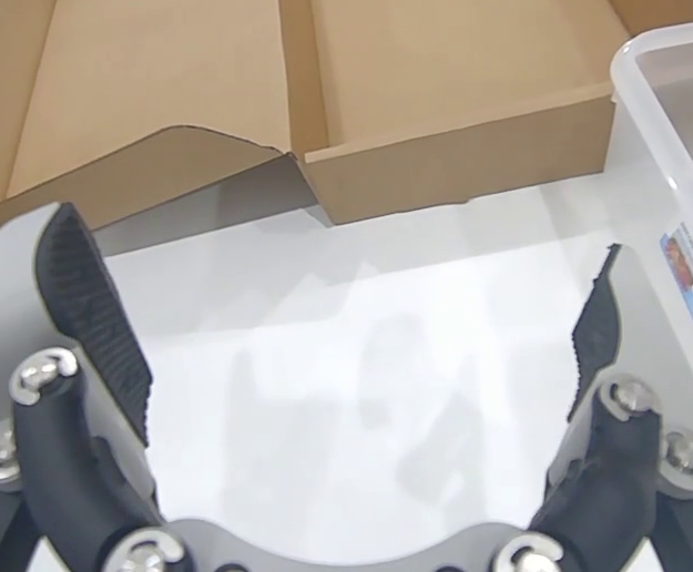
**Question:** Please report the distance between the lens and the tabletop at pixel (x=303, y=346).
**Answer:** Roughly 27.1 centimeters.

**Question:** How far is the point at (x=50, y=27) beyond the point at (x=615, y=414) as seen from the camera?
**Answer:** Roughly 27.6 centimeters.

**Question:** Need depth of the point at (x=39, y=68) from the camera.
**Answer:** Roughly 34.5 centimeters.

**Question:** Give me the depth of the point at (x=326, y=233).
**Answer:** Roughly 29.0 centimeters.

